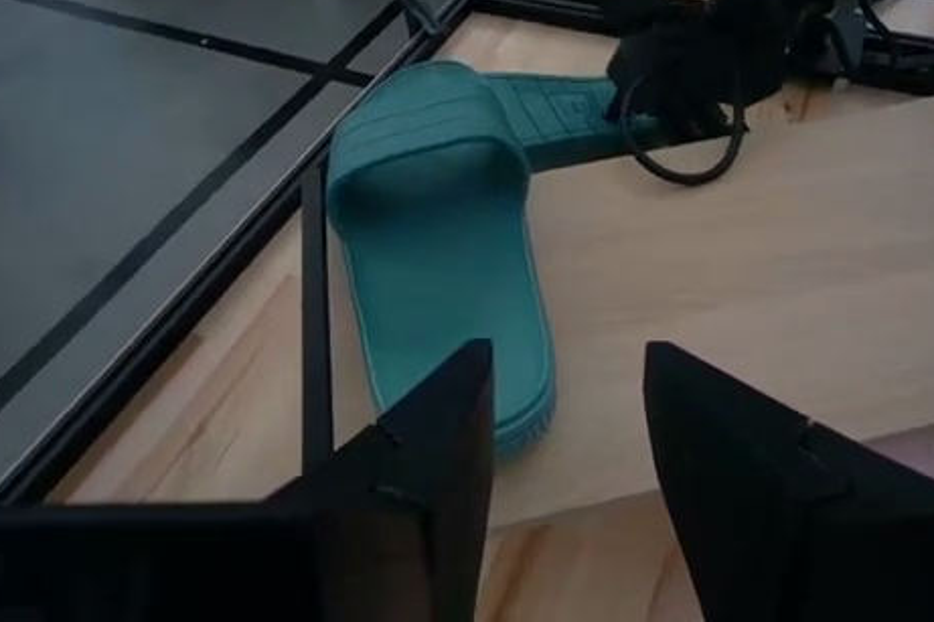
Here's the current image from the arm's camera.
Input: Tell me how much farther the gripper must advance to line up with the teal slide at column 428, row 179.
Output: around 21.8 cm
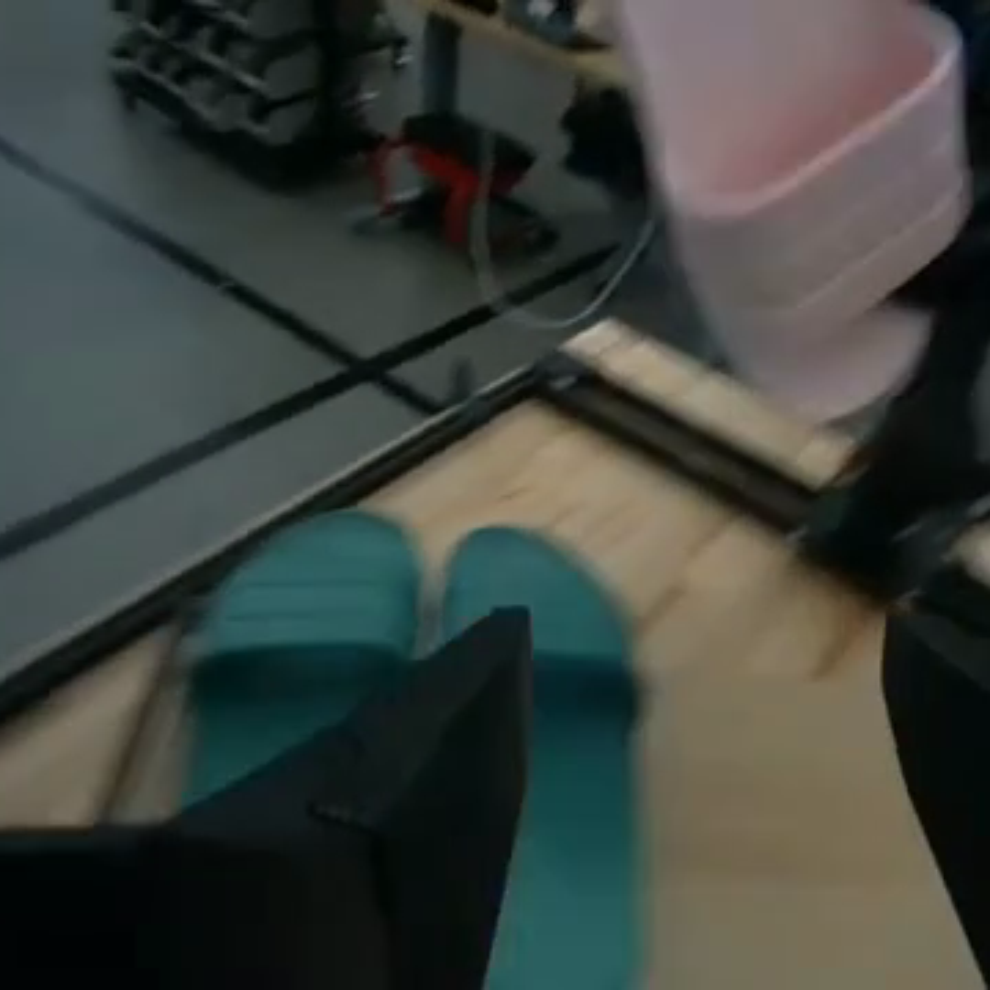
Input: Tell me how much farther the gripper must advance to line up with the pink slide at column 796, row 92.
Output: around 22.8 cm
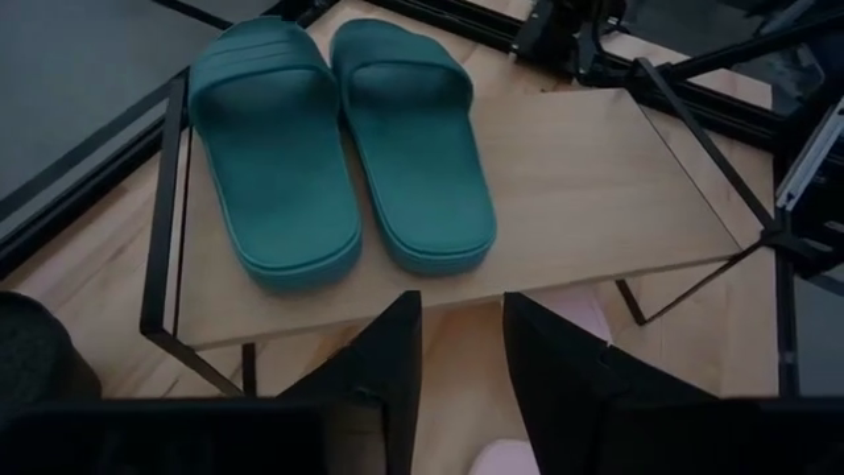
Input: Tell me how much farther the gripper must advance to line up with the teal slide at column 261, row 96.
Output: around 22.0 cm
